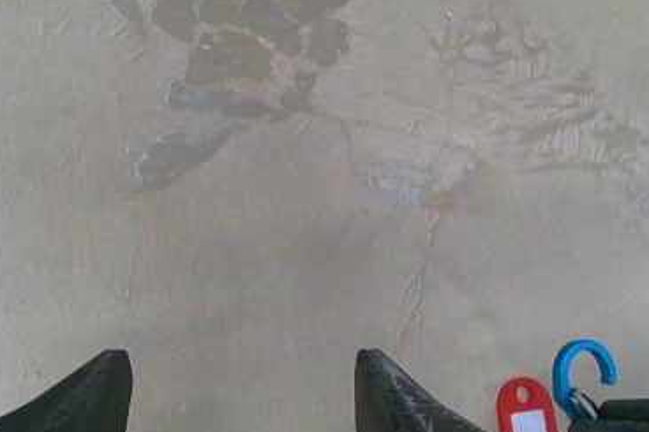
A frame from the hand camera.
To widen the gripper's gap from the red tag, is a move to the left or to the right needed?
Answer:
Left.
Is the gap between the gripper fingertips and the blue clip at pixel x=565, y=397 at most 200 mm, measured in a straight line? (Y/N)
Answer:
Y.
